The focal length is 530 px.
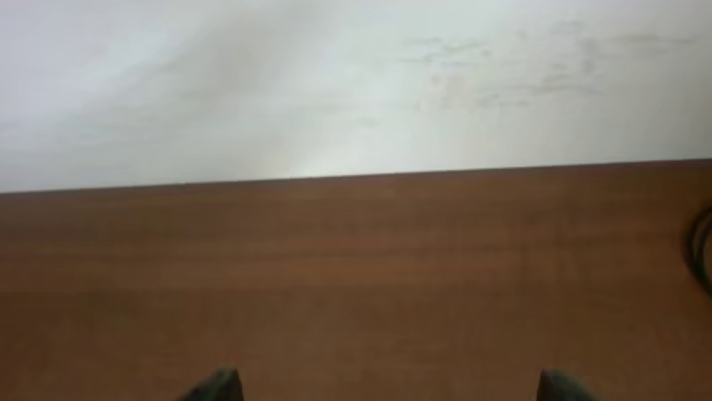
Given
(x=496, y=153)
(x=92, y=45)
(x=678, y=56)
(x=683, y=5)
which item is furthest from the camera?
(x=496, y=153)

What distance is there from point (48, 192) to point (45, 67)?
0.870 feet

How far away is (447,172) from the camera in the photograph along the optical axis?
0.654m

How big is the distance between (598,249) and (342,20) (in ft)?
1.184

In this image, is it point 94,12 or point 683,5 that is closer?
point 683,5

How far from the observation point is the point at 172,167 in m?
0.694

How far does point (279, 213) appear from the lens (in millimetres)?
669

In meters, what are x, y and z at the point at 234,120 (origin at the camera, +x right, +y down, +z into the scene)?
(-0.134, -0.090, 0.603)

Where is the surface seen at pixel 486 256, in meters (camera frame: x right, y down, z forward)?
(0.146, 0.062, 0.584)

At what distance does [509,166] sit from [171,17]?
0.404 m

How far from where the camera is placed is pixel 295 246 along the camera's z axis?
0.638 metres

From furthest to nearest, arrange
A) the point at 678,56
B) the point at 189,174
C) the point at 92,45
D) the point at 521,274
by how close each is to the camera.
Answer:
the point at 189,174, the point at 521,274, the point at 92,45, the point at 678,56

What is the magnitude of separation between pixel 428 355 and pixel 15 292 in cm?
51.4

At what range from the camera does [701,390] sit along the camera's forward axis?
0.471 metres

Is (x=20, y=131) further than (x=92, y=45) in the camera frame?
Yes

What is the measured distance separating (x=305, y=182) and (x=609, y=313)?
387 mm

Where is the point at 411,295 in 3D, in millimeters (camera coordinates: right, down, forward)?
(61, 103, 577)

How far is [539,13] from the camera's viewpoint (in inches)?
17.71

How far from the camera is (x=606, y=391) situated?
48.6 centimetres

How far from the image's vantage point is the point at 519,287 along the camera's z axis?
1.832 feet

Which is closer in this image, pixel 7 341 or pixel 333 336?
pixel 333 336

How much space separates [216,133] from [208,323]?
0.709 feet

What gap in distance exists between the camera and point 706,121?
547 millimetres
